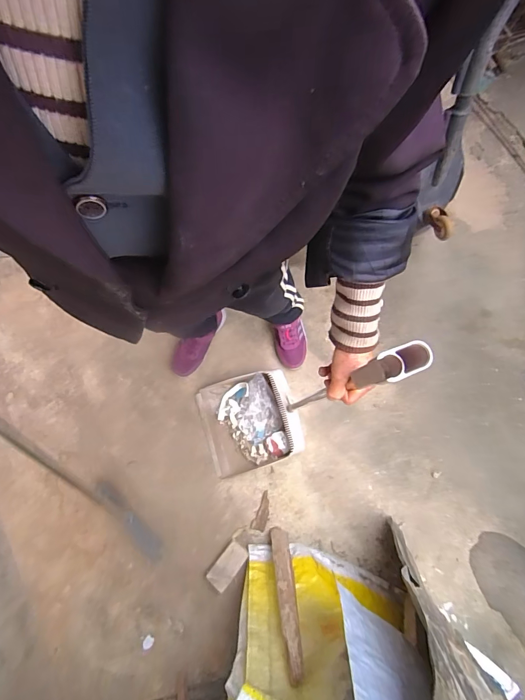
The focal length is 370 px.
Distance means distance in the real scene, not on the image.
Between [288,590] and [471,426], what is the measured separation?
0.692 metres

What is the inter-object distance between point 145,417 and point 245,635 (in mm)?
581

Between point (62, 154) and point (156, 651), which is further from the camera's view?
point (156, 651)

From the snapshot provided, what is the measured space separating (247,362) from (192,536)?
50.1cm

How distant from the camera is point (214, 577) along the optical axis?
93.3cm

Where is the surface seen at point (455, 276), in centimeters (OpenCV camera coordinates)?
(58.0, -22.2, 112.6)

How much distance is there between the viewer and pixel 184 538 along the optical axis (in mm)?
976

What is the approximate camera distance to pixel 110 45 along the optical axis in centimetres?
13.3

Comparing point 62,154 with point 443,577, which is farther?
point 443,577

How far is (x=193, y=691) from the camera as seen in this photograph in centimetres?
87.3

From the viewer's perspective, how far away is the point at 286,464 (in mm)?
1066

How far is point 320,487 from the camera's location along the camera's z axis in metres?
1.042

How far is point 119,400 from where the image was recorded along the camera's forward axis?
3.555 feet

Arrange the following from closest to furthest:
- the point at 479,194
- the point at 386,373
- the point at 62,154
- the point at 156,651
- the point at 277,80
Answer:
the point at 277,80, the point at 62,154, the point at 386,373, the point at 156,651, the point at 479,194

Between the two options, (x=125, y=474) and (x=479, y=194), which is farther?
(x=479, y=194)

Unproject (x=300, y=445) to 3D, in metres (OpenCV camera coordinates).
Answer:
(0.100, 0.255, 1.002)

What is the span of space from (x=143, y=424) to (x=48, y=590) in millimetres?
452

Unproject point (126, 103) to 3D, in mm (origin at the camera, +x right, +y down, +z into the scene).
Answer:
(-54, -97, 147)

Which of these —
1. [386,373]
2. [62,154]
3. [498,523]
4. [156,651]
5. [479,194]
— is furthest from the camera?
[479,194]

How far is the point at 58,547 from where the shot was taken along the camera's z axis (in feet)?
3.121

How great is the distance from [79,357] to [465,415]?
1154 millimetres

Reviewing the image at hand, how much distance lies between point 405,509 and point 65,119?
3.710 feet

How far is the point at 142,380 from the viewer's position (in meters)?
1.096
